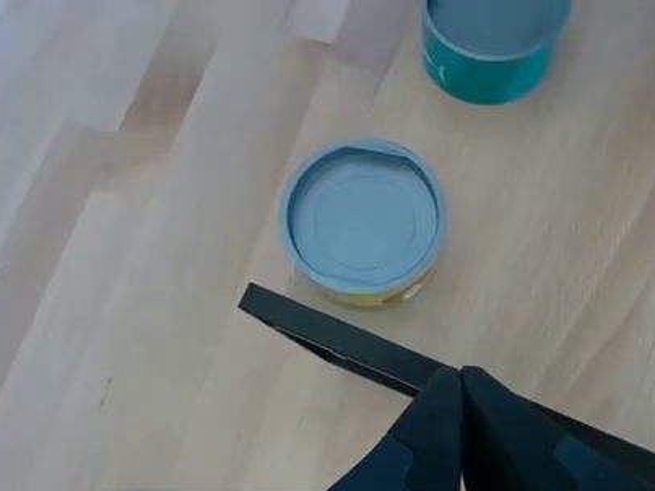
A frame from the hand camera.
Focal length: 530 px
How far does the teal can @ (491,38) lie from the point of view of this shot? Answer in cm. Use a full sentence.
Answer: The distance between the lens and the teal can @ (491,38) is 23.3 cm.
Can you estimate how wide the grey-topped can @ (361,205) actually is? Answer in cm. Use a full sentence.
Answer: The grey-topped can @ (361,205) measures 6.5 cm across.
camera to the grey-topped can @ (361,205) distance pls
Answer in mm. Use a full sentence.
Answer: From the lens, the grey-topped can @ (361,205) is about 212 mm away.
